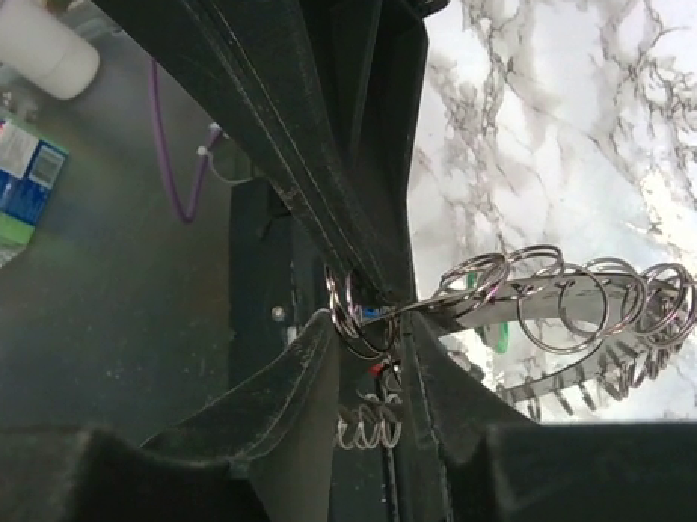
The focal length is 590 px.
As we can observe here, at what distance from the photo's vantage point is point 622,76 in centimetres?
40.6

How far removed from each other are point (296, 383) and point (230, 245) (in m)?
0.437

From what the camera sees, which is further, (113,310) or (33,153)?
(33,153)

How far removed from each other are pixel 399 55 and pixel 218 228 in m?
0.396

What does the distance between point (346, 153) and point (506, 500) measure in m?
0.113

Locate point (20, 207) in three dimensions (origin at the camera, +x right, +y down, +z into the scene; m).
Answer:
(-0.348, -0.057, 0.652)

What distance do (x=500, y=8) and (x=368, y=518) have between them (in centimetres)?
40.4

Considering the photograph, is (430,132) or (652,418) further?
(430,132)

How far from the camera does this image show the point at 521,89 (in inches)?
17.40

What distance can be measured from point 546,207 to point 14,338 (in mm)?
533

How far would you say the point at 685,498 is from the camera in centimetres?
3.0

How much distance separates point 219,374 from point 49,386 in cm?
19.9

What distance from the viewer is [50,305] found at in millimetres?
611

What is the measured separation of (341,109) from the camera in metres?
0.141

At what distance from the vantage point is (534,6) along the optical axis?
0.463 metres

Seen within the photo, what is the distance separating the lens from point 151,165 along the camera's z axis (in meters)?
0.616

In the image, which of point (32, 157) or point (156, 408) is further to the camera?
point (32, 157)

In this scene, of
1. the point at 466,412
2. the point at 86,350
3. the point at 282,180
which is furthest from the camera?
the point at 86,350

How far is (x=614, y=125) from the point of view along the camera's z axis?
0.396m

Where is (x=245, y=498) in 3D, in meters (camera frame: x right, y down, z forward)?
(-0.009, 0.021, 0.054)

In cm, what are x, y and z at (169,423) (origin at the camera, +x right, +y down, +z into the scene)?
(-14.2, 12.9, 48.6)

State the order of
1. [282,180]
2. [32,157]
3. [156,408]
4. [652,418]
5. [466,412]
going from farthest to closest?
[32,157] > [156,408] > [652,418] > [282,180] > [466,412]

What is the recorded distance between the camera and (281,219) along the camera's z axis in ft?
1.658
